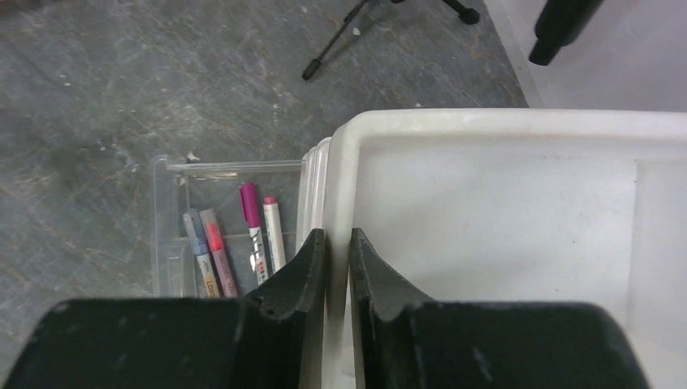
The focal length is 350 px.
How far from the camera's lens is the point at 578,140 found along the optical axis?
13.5 cm

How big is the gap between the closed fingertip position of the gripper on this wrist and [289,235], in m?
0.21

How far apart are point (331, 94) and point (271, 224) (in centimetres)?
14.2

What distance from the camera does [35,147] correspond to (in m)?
0.30

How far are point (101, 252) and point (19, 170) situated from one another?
96mm

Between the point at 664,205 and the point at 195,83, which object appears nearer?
the point at 664,205

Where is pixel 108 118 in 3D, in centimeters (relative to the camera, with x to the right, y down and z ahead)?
(-20.8, -6.9, 31.1)

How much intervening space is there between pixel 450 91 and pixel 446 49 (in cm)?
4.5

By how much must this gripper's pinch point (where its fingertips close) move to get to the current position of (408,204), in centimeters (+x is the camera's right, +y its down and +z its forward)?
(3.5, -1.2, 2.3)

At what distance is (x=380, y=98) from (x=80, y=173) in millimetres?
289

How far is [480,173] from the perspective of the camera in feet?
0.57

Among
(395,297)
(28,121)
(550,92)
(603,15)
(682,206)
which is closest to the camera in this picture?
(395,297)

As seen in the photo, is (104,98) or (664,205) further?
(104,98)

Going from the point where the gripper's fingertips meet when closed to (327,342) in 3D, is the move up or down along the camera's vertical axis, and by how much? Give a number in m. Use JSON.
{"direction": "down", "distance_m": 0.037}

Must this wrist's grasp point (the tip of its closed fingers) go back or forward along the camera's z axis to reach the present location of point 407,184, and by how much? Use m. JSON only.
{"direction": "forward", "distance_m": 0.022}

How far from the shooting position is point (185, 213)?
329 millimetres

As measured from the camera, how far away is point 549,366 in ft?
0.10

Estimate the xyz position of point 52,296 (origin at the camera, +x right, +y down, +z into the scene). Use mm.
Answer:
(-258, 89, 309)

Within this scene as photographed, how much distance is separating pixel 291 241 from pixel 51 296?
21.7 centimetres

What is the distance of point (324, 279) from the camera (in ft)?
0.41

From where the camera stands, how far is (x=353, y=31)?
1.159ft

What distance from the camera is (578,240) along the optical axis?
0.18m

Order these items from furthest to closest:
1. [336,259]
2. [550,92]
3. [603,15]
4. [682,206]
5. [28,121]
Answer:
[550,92] → [603,15] → [28,121] → [682,206] → [336,259]

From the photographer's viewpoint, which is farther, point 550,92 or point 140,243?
point 550,92

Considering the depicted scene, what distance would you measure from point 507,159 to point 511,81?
27.4 cm

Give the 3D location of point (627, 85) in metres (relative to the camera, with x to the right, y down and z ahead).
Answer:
(0.274, -0.106, 0.332)

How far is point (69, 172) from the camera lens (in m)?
0.31
